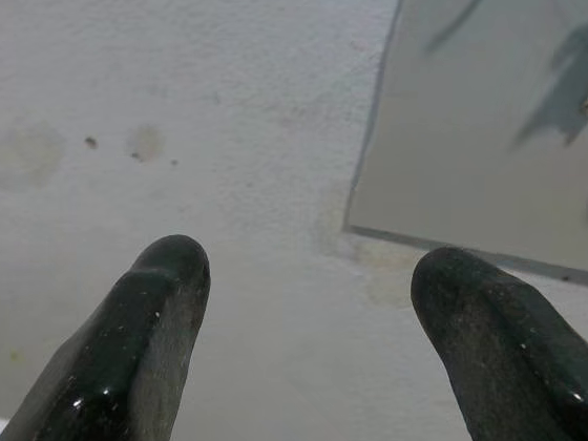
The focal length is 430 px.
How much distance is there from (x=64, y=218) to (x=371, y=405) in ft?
0.94

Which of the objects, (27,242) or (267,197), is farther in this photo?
(27,242)

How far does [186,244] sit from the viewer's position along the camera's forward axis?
9.9 cm

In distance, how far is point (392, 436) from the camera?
0.35 metres

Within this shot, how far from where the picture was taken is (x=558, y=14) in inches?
8.86

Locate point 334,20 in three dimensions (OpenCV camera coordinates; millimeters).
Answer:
(23, -116, 246)

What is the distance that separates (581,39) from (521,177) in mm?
78

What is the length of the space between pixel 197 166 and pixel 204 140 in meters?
0.02

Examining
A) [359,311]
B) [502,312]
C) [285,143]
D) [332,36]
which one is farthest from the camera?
[359,311]

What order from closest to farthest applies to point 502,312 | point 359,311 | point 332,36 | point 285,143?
1. point 502,312
2. point 332,36
3. point 285,143
4. point 359,311

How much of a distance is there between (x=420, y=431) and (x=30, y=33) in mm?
413

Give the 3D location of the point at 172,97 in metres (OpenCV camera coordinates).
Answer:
(-0.080, -0.081, 0.276)

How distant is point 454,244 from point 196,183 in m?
0.18

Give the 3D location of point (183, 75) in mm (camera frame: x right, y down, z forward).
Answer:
(-71, -93, 270)

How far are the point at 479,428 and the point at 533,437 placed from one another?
0.056ft

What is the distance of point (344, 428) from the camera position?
35.9 centimetres

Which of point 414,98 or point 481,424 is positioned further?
point 414,98

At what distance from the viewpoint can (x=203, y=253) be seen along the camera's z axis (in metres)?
0.10

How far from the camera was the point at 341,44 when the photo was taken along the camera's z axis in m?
0.25

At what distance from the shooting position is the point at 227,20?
255 millimetres

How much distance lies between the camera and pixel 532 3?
0.23m

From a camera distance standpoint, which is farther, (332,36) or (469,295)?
(332,36)

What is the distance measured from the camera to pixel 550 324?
6.8 centimetres
